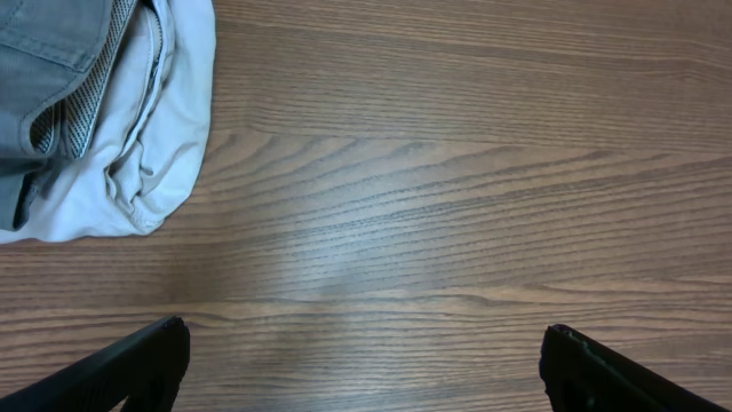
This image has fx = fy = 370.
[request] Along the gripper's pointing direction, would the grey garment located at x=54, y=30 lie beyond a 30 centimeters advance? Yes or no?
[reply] no
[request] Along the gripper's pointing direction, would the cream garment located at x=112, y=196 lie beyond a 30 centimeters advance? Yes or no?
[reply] no
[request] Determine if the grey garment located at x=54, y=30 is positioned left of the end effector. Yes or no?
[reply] yes
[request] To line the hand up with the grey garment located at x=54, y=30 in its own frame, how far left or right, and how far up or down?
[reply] You'd move 14.4 centimeters left and 7.1 centimeters up.
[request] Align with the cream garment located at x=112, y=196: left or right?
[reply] Hmm, left.
